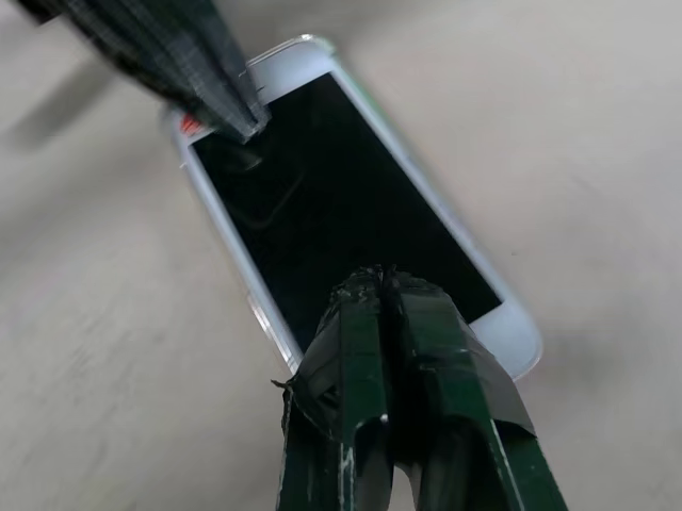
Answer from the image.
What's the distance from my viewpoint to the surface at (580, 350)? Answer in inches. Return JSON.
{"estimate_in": 4.0}

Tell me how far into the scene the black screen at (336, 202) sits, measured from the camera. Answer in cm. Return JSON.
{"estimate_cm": 11.8}

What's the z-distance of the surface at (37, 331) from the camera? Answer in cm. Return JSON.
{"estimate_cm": 11.4}

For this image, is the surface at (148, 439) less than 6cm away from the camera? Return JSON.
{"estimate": false}

